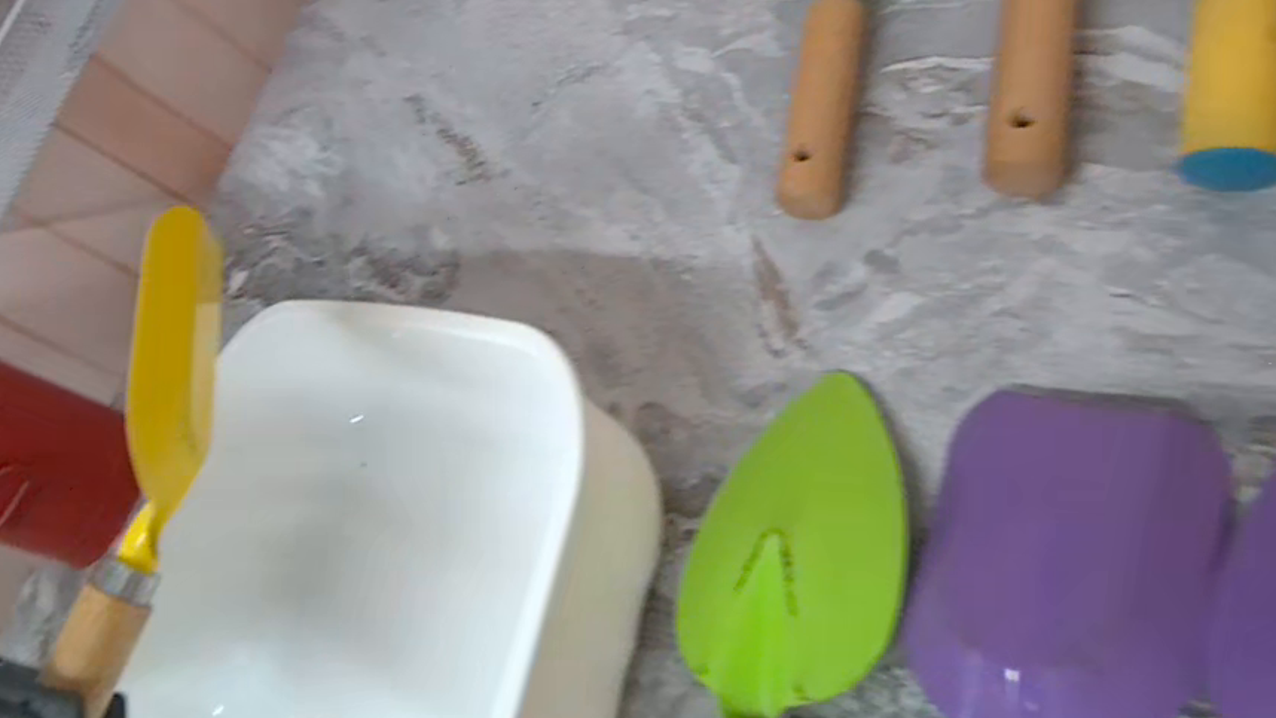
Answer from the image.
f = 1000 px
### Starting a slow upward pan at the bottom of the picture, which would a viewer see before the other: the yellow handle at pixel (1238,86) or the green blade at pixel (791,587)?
the green blade

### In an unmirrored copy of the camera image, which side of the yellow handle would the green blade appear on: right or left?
left

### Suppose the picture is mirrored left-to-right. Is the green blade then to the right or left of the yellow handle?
right

